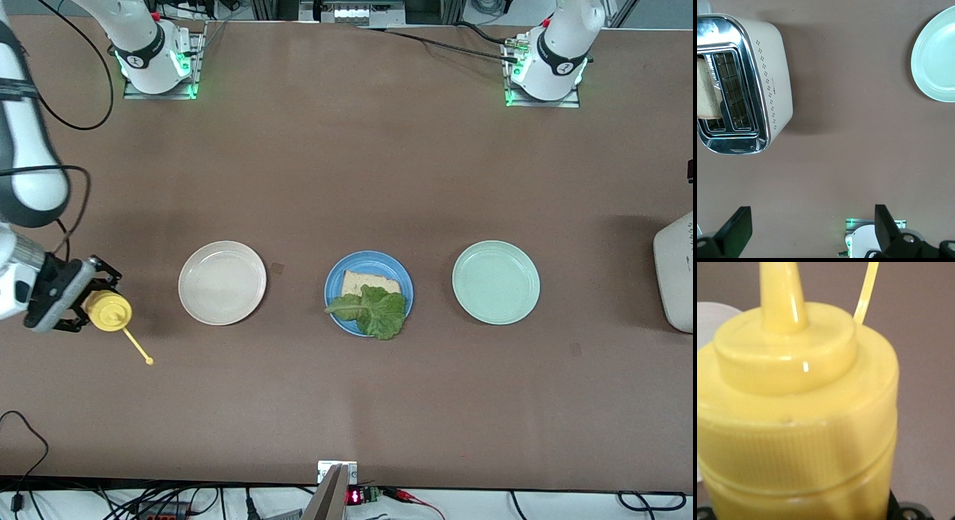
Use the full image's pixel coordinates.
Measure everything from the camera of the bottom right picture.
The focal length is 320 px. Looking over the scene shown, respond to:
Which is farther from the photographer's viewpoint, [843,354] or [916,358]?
[916,358]

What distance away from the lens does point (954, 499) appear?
0.318 m

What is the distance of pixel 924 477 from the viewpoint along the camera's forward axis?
1.067ft

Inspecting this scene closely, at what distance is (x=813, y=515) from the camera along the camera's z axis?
0.079 m

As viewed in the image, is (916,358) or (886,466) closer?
(886,466)

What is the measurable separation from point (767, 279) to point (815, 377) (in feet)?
0.085

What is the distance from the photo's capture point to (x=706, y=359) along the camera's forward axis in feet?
0.272

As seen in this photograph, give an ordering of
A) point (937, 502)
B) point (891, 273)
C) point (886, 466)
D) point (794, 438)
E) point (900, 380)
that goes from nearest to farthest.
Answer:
point (794, 438) → point (886, 466) → point (937, 502) → point (900, 380) → point (891, 273)

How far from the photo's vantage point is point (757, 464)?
7.1 cm

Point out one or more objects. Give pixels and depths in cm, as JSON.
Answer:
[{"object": "bottle", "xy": [793, 433], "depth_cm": 6.6}]

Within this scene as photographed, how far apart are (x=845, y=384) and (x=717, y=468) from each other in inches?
1.37

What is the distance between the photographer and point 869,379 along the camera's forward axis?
7.3 cm

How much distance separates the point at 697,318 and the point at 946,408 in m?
0.301

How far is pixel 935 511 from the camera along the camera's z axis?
318mm

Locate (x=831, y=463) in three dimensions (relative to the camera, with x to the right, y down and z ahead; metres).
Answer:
(0.001, 0.016, 0.072)

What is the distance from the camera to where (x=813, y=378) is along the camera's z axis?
0.070m

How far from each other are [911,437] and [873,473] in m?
0.267

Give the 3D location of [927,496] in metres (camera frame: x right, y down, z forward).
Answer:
(0.101, 0.105, 0.321)
